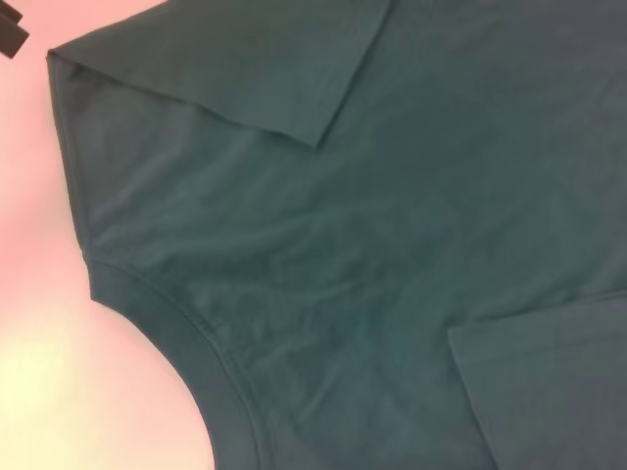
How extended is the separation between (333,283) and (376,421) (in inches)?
3.07

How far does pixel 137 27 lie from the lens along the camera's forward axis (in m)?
0.447

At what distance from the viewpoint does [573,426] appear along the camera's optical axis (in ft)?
0.952

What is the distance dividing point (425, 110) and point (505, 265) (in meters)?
0.117

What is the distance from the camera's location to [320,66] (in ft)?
1.348

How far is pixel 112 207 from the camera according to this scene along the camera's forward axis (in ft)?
1.221

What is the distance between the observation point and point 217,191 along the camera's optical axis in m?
0.369

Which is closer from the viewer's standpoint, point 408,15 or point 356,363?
point 356,363

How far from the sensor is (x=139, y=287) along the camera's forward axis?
33.9cm

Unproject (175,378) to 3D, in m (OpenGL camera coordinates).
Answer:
(-0.077, -0.076, -0.320)

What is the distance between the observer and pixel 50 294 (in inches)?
13.71

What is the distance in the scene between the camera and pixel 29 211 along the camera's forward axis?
14.86 inches

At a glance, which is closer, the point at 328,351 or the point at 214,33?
the point at 328,351

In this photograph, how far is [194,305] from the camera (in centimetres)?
33.2

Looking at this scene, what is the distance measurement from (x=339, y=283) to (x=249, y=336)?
58mm

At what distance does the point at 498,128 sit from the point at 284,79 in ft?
0.478

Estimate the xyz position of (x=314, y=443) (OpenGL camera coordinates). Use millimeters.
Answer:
(-2, -102, -296)

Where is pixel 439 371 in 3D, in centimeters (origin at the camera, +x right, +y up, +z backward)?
(6.2, -7.0, -30.8)

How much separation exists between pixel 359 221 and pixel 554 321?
0.119m

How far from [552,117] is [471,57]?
0.228 feet
